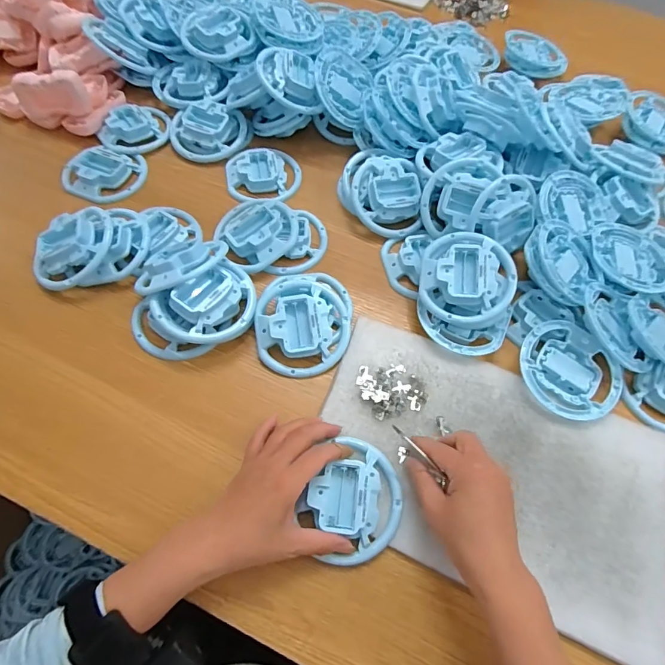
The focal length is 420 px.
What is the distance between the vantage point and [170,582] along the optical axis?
0.30 metres

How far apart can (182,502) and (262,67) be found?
520 mm

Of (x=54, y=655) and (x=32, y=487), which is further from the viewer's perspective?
(x=32, y=487)

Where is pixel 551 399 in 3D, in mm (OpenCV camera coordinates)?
(222, 68, 429)

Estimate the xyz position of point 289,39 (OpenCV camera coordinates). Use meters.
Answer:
(-0.060, -0.405, 0.584)

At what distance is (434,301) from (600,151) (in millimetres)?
334

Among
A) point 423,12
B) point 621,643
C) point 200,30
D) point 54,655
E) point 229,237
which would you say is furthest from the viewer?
point 423,12

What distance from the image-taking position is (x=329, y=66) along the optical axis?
557mm

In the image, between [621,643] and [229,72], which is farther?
[229,72]

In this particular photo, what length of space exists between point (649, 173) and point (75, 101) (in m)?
0.76

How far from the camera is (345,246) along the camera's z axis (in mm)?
529

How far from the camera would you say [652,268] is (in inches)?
19.79

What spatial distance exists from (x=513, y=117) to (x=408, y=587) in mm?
538

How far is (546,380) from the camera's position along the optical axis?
1.456ft

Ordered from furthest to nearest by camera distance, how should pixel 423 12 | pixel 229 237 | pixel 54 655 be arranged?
pixel 423 12 → pixel 229 237 → pixel 54 655

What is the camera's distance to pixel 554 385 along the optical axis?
0.44 m

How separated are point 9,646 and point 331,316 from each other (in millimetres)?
355

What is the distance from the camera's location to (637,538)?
1.242 feet

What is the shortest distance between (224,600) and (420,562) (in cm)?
16.6

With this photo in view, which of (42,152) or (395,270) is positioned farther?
(42,152)

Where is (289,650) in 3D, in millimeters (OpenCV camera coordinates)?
(-33, 249, 331)

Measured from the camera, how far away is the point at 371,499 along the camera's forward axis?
1.201ft

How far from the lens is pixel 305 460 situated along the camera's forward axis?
349 millimetres
